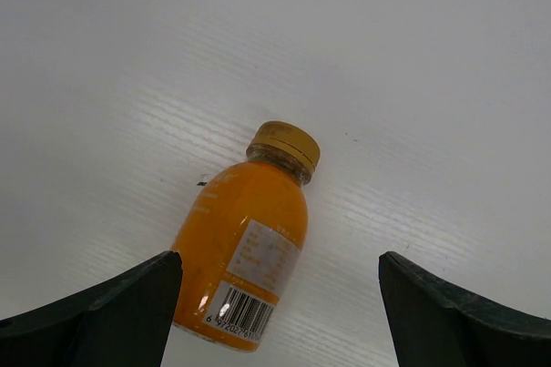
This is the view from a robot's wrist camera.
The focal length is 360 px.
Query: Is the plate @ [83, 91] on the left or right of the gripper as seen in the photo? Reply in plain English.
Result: I can't find the plate in this picture.
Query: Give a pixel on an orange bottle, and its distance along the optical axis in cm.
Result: [238, 253], 16.0 centimeters
